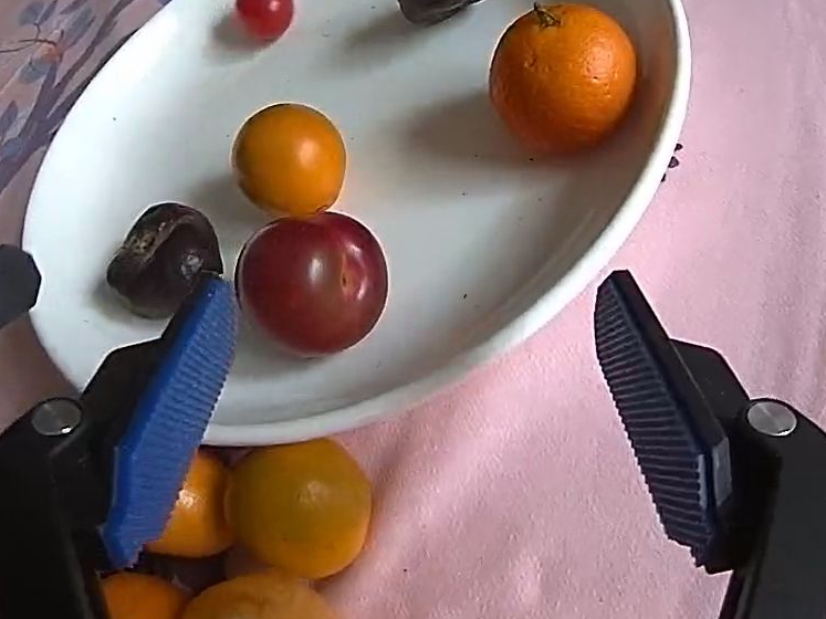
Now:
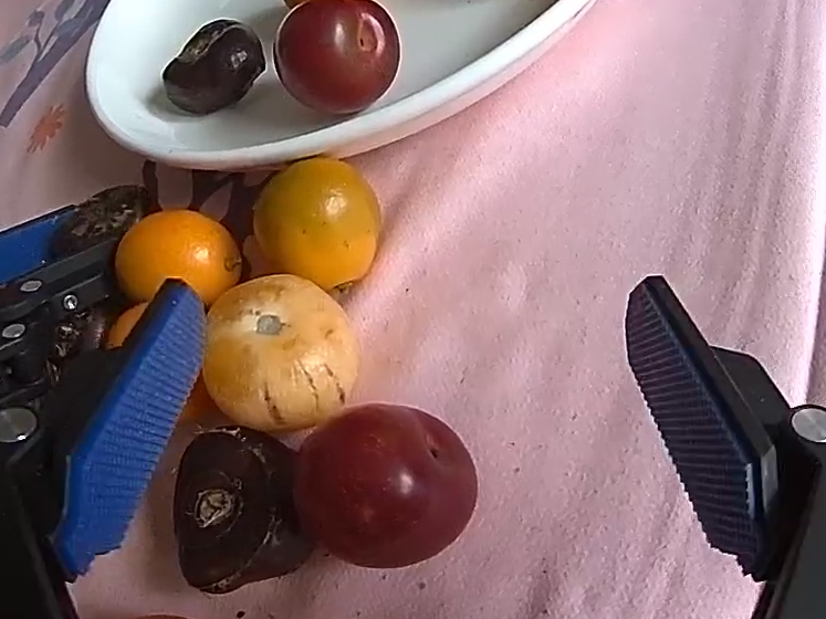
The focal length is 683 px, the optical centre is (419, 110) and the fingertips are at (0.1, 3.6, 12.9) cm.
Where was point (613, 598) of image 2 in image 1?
out of view
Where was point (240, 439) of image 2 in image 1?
out of view
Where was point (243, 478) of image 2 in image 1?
out of view
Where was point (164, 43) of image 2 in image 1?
[107, 215]
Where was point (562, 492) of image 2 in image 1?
out of view
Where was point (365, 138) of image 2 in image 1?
[349, 421]
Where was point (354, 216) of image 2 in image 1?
[338, 509]
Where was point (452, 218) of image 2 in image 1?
[455, 492]
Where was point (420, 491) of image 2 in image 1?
out of view
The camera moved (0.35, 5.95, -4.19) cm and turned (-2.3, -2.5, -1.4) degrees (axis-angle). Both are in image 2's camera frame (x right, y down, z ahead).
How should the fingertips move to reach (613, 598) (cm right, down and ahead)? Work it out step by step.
Same point in image 1: out of view, so can't triangulate
Depth by eye: about 11.1 cm
Right of the camera: about 4.0 cm
Down from the camera: about 10.2 cm
From the fingertips = (right, down, depth) - fingertips = (4.0, 10.2, 11.1) - (0.1, 3.6, 12.9) = (3.9, 6.6, -1.8) cm
If I closed now, would that point be between the fingertips? no
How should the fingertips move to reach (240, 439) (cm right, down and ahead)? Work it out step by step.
Same point in image 1: out of view, so can't triangulate
Depth by eye: about 15.2 cm
Right of the camera: about -4.5 cm
Down from the camera: about 8.2 cm
From the fingertips = (right, down, depth) - fingertips = (-4.5, 8.2, 15.2) - (0.1, 3.6, 12.9) = (-4.6, 4.6, 2.3) cm
If I closed now, would that point be between the fingertips? no
